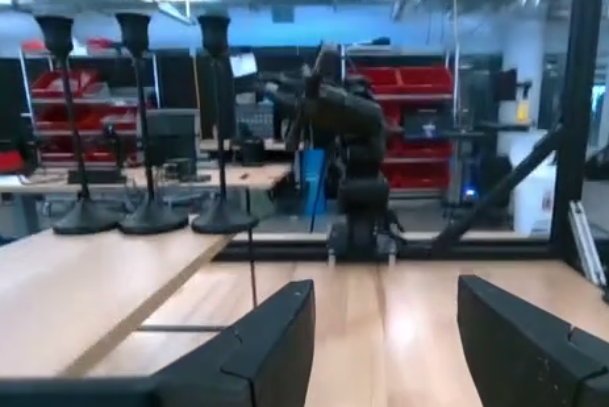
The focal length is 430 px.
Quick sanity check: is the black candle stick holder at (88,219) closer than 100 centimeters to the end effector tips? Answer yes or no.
Yes.
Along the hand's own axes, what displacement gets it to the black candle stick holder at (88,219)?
27.7 centimeters to the left, 8.8 centimeters down, 30.6 centimeters forward.
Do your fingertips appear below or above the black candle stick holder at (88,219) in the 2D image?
Below.
